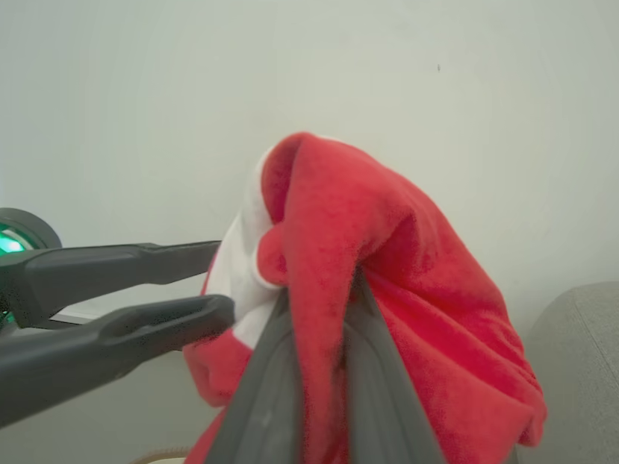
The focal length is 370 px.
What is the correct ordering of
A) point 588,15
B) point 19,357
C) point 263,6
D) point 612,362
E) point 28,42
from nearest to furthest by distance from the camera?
point 19,357 < point 612,362 < point 588,15 < point 263,6 < point 28,42

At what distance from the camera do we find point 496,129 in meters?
0.500

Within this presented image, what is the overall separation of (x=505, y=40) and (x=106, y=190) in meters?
0.741

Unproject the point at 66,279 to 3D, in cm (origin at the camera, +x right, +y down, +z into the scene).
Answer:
(-9.2, 1.8, 14.5)

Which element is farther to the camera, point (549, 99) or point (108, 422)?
point (108, 422)

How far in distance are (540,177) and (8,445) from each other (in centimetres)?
100.4

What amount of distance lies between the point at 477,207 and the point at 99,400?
804 millimetres

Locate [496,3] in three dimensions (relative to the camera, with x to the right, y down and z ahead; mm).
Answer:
(241, -296, 440)

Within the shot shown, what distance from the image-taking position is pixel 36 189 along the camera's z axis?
79.9 cm

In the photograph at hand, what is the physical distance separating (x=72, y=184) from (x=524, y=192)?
0.836m

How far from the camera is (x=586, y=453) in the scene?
29.8 centimetres

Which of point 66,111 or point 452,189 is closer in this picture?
point 452,189

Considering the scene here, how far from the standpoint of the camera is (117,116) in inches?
26.52

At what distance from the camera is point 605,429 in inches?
11.53

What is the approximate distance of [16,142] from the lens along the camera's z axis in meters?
0.764

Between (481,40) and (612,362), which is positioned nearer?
(612,362)

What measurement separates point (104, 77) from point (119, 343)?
2.286ft

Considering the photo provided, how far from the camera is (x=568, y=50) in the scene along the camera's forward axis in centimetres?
43.7

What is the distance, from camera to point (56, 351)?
0.097m

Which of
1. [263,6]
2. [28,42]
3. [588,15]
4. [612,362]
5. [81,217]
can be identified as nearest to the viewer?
[612,362]

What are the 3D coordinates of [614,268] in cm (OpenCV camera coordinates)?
(47.3, 5.7, 52.7)

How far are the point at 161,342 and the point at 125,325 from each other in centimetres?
1.1

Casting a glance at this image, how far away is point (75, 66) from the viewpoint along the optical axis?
0.658m
